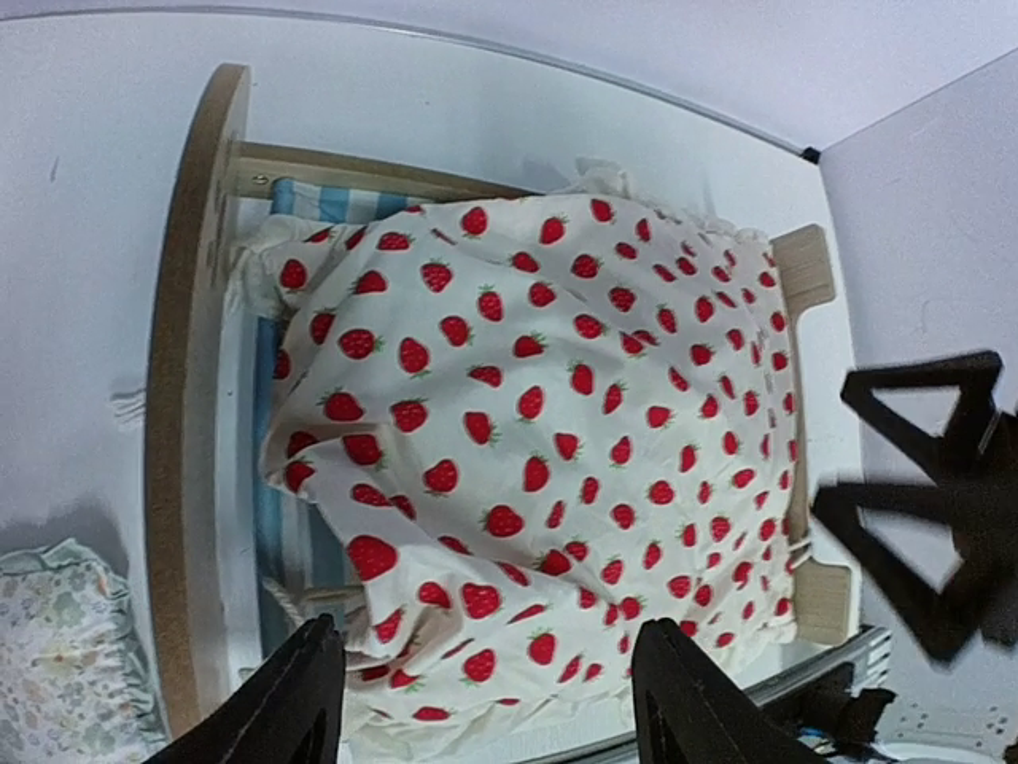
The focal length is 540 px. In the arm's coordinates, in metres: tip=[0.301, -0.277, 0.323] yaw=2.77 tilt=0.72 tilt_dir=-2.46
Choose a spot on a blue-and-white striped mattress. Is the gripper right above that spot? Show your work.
Blue-and-white striped mattress: at (296, 538)
Spot straight below the gripper: (382, 562)
Gap right in the image ≈ -0.025 m
Gap up in the image ≈ -0.011 m (measured parallel to the ground, though from here the point appears above the landing spot)
Image right, in the arm's axes = (cos(yaw), sin(yaw)) = (cos(2.77), sin(2.77)) = (-0.932, 0.363)
Image up, in the arm's axes = (-sin(yaw), cos(yaw)) = (-0.363, -0.932)
Move = gap right × image right + gap up × image up = -0.025 × (-0.932, 0.363) + (-0.011) × (-0.363, -0.932) = (0.027, 0.001) m
New position = tip + move = (0.301, -0.277) + (0.027, 0.001) = (0.328, -0.276) m
Distance to move = √(0.027² + 0.001²) = 0.027 m
Lined up (within 0.02 m)? 0.027 ≥ 0.02, so no
